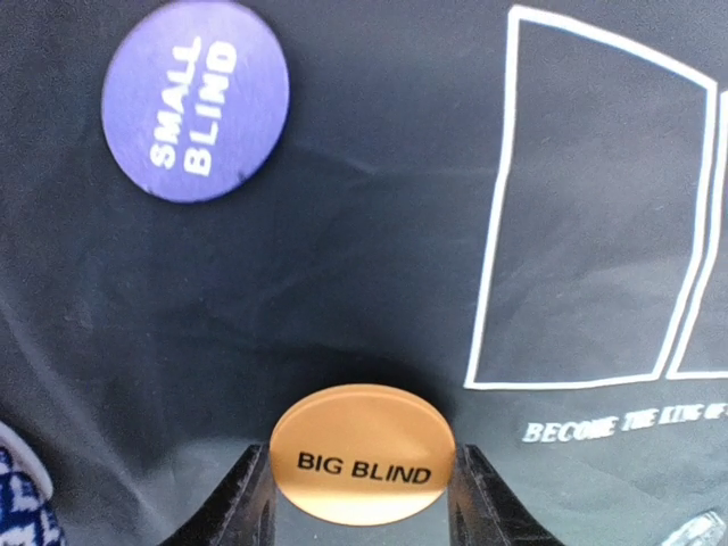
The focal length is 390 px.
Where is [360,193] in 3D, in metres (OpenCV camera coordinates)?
(0.000, -0.016, 0.085)

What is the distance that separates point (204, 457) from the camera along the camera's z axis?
0.105 meters

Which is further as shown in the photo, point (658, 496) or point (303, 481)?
point (658, 496)

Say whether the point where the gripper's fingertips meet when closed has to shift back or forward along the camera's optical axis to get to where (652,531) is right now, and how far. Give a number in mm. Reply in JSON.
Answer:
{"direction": "forward", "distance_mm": 27}

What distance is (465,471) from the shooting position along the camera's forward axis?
77mm

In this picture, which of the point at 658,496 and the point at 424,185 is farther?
the point at 658,496

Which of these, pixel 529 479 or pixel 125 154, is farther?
pixel 529 479

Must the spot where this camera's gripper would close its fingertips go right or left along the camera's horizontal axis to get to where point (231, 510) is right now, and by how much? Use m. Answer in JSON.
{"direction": "left", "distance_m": 0.025}

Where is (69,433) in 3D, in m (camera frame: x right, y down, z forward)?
(-0.106, 0.060, 0.105)

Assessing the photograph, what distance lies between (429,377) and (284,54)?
8.5 cm

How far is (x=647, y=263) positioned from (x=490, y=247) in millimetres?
50

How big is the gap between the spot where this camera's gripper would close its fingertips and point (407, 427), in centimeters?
2.3

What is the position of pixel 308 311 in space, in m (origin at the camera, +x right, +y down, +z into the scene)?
(-0.012, 0.010, 0.092)

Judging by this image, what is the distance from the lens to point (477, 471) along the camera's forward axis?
0.075 meters

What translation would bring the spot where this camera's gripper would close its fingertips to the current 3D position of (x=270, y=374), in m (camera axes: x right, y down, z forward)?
(-0.024, -0.024, 0.003)

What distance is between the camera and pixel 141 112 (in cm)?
7.7

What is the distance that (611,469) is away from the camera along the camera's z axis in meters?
0.107

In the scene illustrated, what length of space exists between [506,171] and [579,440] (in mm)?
88

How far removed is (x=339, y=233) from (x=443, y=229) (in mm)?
23

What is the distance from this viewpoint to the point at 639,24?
71 mm

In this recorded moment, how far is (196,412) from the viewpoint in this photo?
100 millimetres

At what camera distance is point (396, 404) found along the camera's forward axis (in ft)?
0.263

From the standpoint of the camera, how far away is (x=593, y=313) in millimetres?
92

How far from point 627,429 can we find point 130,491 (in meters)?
0.179

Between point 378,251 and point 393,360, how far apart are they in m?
0.028
